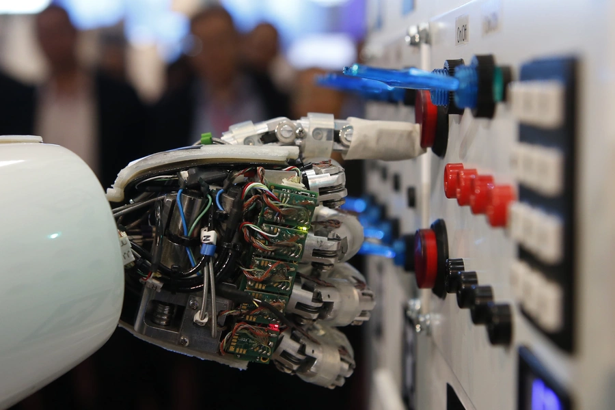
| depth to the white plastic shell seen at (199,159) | 45 centimeters |
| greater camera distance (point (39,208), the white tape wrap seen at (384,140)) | The white tape wrap seen at (384,140) |
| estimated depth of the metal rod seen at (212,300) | 44 centimeters |
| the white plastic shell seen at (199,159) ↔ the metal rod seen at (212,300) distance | 8 centimeters |
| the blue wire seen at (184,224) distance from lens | 44 centimeters |
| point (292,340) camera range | 48 centimeters |
